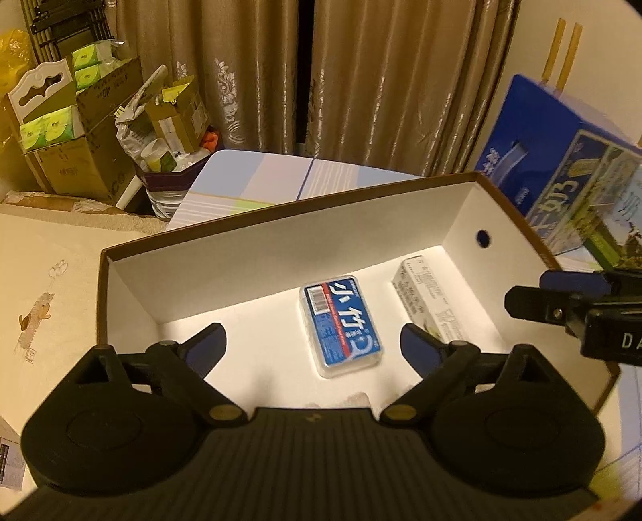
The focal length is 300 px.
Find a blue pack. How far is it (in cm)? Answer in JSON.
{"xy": [340, 326], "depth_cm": 24.3}
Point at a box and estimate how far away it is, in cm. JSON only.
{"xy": [181, 122], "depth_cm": 71.1}
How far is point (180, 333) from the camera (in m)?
0.26
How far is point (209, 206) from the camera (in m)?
0.36
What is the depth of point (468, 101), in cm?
99.1
